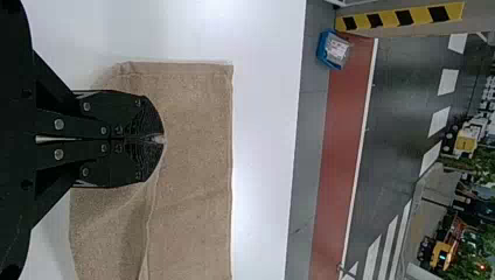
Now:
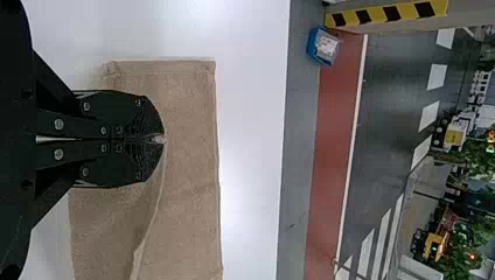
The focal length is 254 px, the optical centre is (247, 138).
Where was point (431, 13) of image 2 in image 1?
[445, 17]
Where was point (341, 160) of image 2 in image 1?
[349, 165]
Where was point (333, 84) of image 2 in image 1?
[342, 88]
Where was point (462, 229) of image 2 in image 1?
[472, 238]
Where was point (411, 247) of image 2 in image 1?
[418, 255]
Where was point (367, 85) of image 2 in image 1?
[376, 90]
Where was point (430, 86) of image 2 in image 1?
[440, 92]
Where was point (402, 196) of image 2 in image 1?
[409, 203]
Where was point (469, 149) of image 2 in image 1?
[480, 157]
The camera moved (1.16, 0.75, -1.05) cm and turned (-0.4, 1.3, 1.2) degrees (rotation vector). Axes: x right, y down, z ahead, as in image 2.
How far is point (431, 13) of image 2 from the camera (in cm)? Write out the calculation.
In image 1: (445, 17)
Lens distortion: small
With the camera's turn undone = (445, 17) rotated by (0.4, -1.3, -1.2) degrees = (434, 13)
Parallax in x = 434 - 431 = 3 px, too small to triangulate
Depth ≈ 155.4 cm
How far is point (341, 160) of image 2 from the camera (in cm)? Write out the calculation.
In image 1: (349, 165)
Lens distortion: small
With the camera's turn undone = (349, 165) rotated by (0.4, -1.3, -1.2) degrees = (343, 161)
Parallax in x = 343 - 341 = 2 px, too small to triangulate
Depth ≈ 284.5 cm
